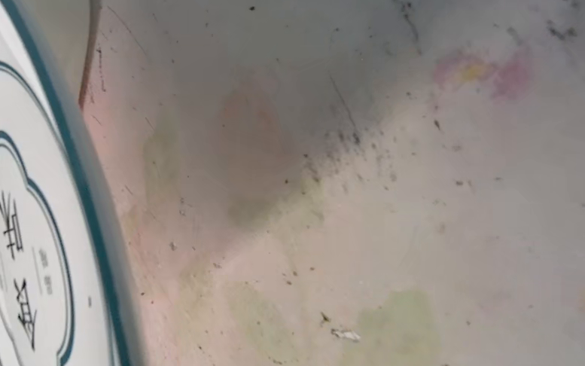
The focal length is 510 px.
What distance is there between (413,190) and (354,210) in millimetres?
24

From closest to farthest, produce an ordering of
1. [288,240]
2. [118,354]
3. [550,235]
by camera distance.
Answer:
1. [118,354]
2. [550,235]
3. [288,240]

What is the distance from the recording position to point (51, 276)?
12.4 centimetres

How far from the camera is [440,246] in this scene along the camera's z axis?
200mm

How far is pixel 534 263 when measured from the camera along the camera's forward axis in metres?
0.186

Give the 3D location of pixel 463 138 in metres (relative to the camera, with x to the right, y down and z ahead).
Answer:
(0.052, -0.015, 0.191)

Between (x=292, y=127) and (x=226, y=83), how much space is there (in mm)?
40

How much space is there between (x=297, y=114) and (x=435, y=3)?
0.063 m

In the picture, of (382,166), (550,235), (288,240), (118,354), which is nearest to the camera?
(118,354)

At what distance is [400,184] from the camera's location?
0.668ft

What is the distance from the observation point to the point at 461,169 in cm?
19.3

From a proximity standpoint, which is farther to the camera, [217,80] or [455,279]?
[217,80]

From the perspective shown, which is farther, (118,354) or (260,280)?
(260,280)

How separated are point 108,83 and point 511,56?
0.202 meters

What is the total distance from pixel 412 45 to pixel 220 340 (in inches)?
6.16

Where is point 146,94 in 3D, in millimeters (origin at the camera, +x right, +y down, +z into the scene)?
(-80, -45, 270)

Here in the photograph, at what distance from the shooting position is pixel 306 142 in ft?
0.726

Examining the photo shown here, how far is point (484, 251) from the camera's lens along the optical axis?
19.2 cm

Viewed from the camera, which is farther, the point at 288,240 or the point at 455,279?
the point at 288,240

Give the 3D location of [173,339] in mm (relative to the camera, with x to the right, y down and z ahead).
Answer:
(-67, 81, 281)

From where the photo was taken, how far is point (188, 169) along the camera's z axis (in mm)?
259

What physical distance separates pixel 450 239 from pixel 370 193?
0.098ft

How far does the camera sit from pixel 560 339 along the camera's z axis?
185 mm
